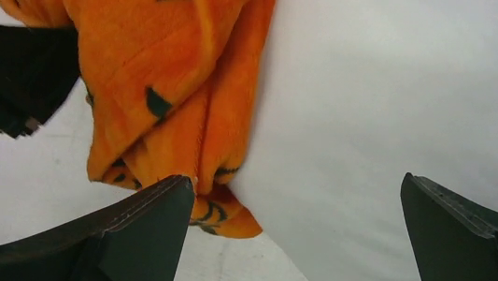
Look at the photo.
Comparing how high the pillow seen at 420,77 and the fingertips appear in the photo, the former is higher.
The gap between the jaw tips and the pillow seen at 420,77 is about 107 mm.
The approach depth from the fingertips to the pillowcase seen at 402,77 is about 78 mm.
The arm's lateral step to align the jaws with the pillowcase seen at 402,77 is 63 mm right.
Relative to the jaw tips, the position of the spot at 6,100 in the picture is higher.
